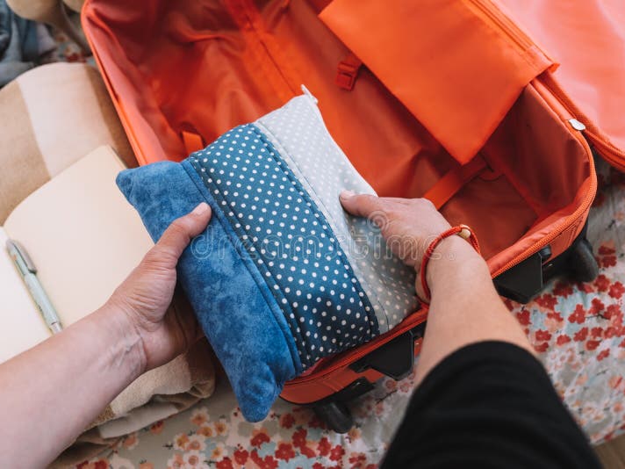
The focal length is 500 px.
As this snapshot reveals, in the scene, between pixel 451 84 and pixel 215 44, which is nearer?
pixel 451 84

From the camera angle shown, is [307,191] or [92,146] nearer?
[307,191]

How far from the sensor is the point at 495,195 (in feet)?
2.85

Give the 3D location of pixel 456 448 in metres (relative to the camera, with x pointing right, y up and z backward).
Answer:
(0.09, -0.14, -0.32)

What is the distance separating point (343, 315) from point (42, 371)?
34 cm

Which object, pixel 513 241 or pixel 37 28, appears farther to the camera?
pixel 37 28

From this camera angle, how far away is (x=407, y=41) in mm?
824

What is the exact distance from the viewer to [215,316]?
2.00ft

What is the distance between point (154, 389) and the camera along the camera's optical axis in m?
0.72

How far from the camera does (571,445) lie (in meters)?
0.32

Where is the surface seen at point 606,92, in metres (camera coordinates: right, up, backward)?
(0.45, 0.21, -0.75)

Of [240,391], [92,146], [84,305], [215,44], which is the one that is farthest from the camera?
[215,44]

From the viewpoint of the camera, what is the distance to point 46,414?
53 cm

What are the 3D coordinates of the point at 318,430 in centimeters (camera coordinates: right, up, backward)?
(1, -32, -80)

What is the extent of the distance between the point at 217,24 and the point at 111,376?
0.77 m

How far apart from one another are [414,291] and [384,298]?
0.05 m

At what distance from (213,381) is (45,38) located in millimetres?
894

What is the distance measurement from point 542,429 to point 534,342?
1.88ft

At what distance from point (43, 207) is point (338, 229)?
1.67ft

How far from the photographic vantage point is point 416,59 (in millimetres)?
819

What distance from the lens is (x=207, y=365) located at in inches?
30.5

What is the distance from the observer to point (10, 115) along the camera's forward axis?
927mm

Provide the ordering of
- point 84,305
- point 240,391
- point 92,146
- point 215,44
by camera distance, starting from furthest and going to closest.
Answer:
point 215,44 > point 92,146 > point 84,305 > point 240,391
